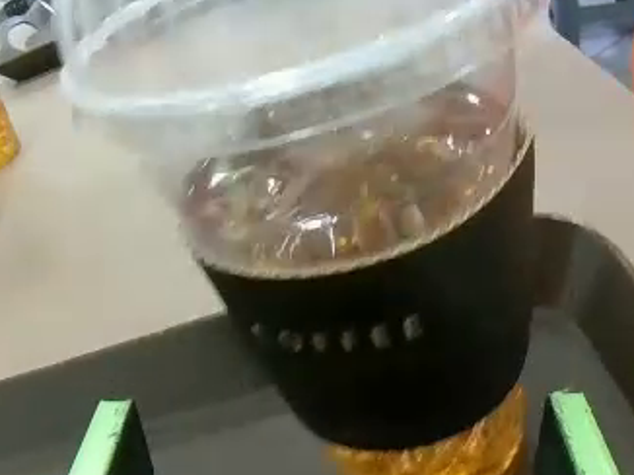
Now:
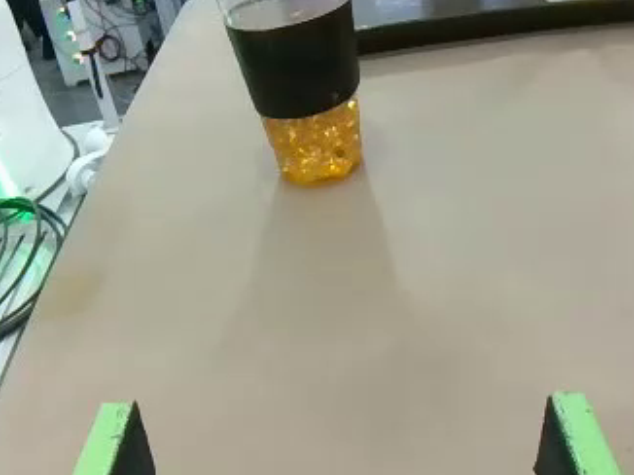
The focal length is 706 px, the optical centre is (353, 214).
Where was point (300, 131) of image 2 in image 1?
out of view
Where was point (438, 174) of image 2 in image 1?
[63, 152]
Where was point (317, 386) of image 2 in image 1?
out of view
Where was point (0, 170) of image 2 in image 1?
out of view
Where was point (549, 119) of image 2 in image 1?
hidden
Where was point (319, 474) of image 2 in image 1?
out of view
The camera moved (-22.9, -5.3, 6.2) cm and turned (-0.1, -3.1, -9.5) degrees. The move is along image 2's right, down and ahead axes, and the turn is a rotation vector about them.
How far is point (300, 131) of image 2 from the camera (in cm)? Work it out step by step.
Match in image 1: out of view, so can't triangulate
Estimated depth ≈ 41.7 cm
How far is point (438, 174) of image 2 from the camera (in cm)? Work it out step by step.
Match in image 1: (63, 152)
Lens distortion: too large to triangulate
Estimated depth ≈ 43.5 cm
